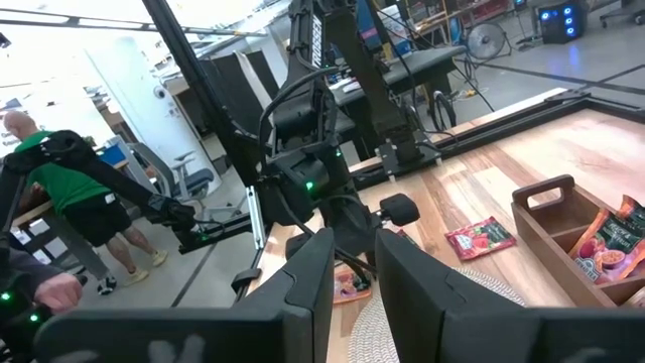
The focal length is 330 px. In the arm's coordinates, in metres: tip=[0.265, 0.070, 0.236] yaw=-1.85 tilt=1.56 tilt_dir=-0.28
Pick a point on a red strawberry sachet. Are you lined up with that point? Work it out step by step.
Red strawberry sachet: at (485, 237)
Going straight down, the gripper lands: below the image
Error right in the image ≈ 0.135 m
Error up in the image ≈ 0.297 m
Image right, in the arm's axes = (cos(yaw), sin(yaw)) = (cos(-1.85), sin(-1.85)) = (-0.276, -0.961)
Image up, in the arm's axes = (-sin(yaw), cos(yaw)) = (0.961, -0.276)
Move = error right * image right + error up * image up = 0.135 * (-0.276, -0.961) + 0.297 * (0.961, -0.276) = (0.248, -0.212) m
Target = tip + move = (0.265, 0.070) + (0.248, -0.212) = (0.513, -0.142) m
Length of the move = sqrt(0.248^2 + (-0.212)^2) = 0.326 m
Lined up (within 0.02 m)? 0.326 >= 0.02, so no
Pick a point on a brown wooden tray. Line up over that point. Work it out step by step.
Brown wooden tray: at (565, 217)
Going straight down, the gripper lands: below the image
Error right in the image ≈ 0.229 m
Error up in the image ≈ 0.269 m
Image right, in the arm's axes = (cos(yaw), sin(yaw)) = (cos(-1.85), sin(-1.85)) = (-0.276, -0.961)
Image up, in the arm's axes = (-sin(yaw), cos(yaw)) = (0.961, -0.276)
Move = error right * image right + error up * image up = 0.229 * (-0.276, -0.961) + 0.269 * (0.961, -0.276) = (0.195, -0.294) m
Target = tip + move = (0.265, 0.070) + (0.195, -0.294) = (0.460, -0.224) m
Length of the move = sqrt(0.195^2 + (-0.294)^2) = 0.353 m
Lined up already (within 0.02 m)? 0.353 >= 0.02, so no
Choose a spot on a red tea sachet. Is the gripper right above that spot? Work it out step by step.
Red tea sachet: at (608, 251)
Going straight down, the gripper lands: below the image
Error right in the image ≈ 0.197 m
Error up in the image ≈ 0.163 m
Image right, in the arm's axes = (cos(yaw), sin(yaw)) = (cos(-1.85), sin(-1.85)) = (-0.276, -0.961)
Image up, in the arm's axes = (-sin(yaw), cos(yaw)) = (0.961, -0.276)
Move = error right * image right + error up * image up = 0.197 * (-0.276, -0.961) + 0.163 * (0.961, -0.276) = (0.102, -0.234) m
Target = tip + move = (0.265, 0.070) + (0.102, -0.234) = (0.367, -0.164) m
Length of the move = sqrt(0.102^2 + (-0.234)^2) = 0.255 m
Lined up (within 0.02 m)? 0.255 >= 0.02, so no
